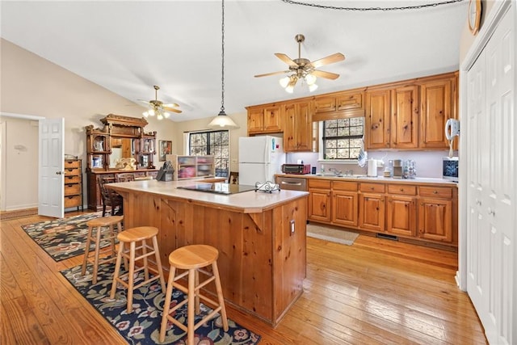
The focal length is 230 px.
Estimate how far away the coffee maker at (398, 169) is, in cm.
358.2
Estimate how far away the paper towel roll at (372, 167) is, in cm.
385.0
